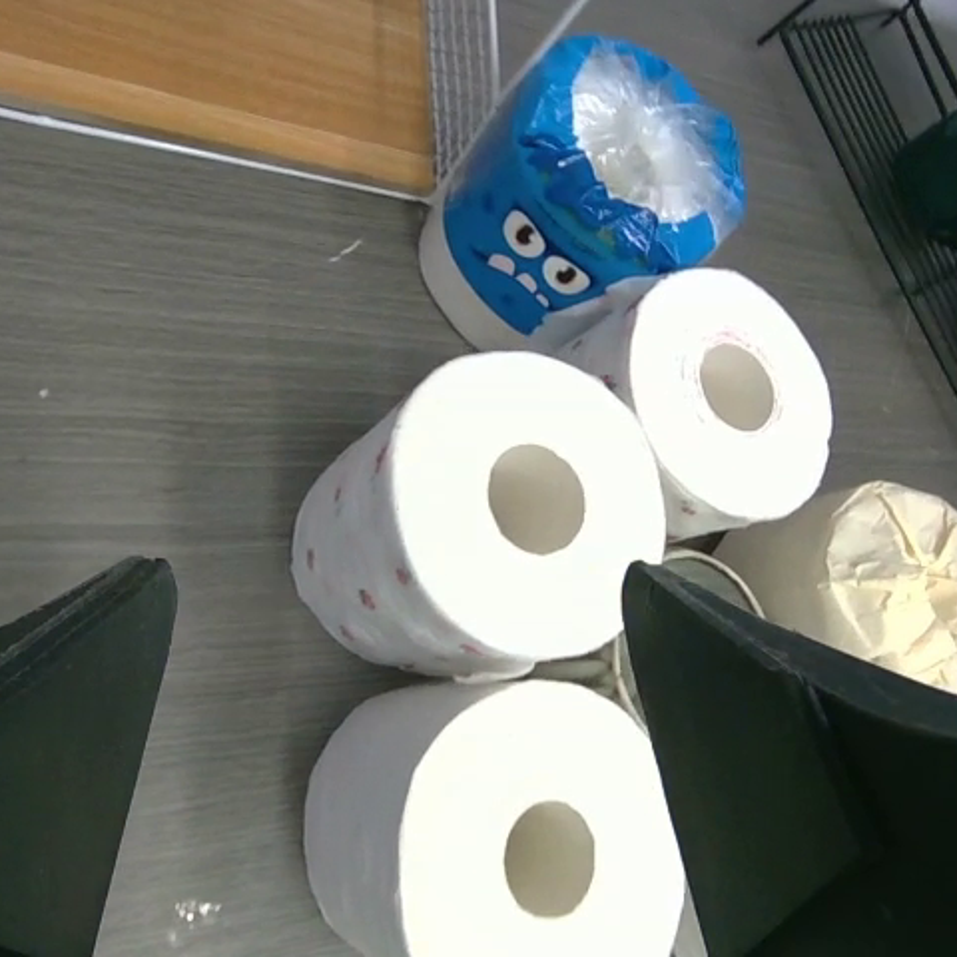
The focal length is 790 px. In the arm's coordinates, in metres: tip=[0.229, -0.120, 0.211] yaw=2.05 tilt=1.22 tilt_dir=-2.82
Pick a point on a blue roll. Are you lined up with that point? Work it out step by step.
Blue roll: at (601, 184)
Where the gripper would land if it went straight down: (210, 661)
Offset right in the picture: about 0.115 m
Offset up in the picture: about 0.176 m
Picture right, in the arm's axes = (cos(yaw), sin(yaw)) = (cos(2.05), sin(2.05)) = (-0.461, 0.887)
Picture up, in the arm's axes = (-sin(yaw), cos(yaw)) = (-0.887, -0.461)
Move = offset right * picture right + offset up * picture up = 0.115 * (-0.461, 0.887) + 0.176 * (-0.887, -0.461) = (-0.209, 0.021) m
Target = tip + move = (0.229, -0.120) + (-0.209, 0.021) = (0.020, -0.099) m
Distance to move = sqrt((-0.209)^2 + 0.021^2) = 0.210 m
Lined up (within 0.02 m)? 0.210 >= 0.02, so no
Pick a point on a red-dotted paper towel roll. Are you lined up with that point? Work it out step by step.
Red-dotted paper towel roll: at (467, 539)
Where the gripper would land if it went straight down: (210, 661)
Offset right in the picture: about 0.057 m
Offset up in the picture: about 0.030 m
Picture right, in the arm's axes = (cos(yaw), sin(yaw)) = (cos(2.05), sin(2.05)) = (-0.461, 0.887)
Picture up, in the arm's axes = (-sin(yaw), cos(yaw)) = (-0.887, -0.461)
Move = offset right * picture right + offset up * picture up = 0.057 * (-0.461, 0.887) + 0.030 * (-0.887, -0.461) = (-0.053, 0.037) m
Target = tip + move = (0.229, -0.120) + (-0.053, 0.037) = (0.176, -0.083) m
Distance to move = sqrt((-0.053)^2 + 0.037^2) = 0.065 m
Lined up (within 0.02 m)? 0.065 >= 0.02, so no
